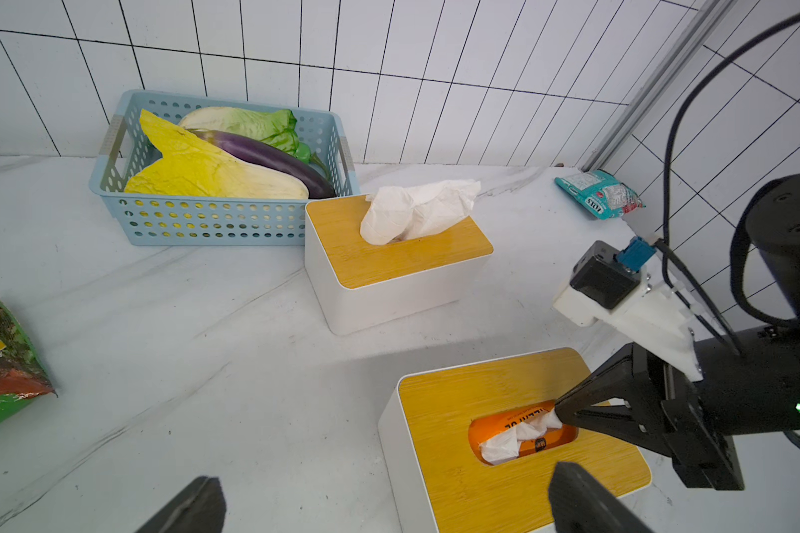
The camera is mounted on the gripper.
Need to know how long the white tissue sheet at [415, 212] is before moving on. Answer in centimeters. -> 11.8 centimeters.
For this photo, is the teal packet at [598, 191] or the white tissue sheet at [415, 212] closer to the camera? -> The white tissue sheet.
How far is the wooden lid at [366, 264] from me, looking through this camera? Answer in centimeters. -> 35.7 centimeters.
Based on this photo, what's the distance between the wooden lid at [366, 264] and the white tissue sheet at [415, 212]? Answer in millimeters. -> 73 millimeters.
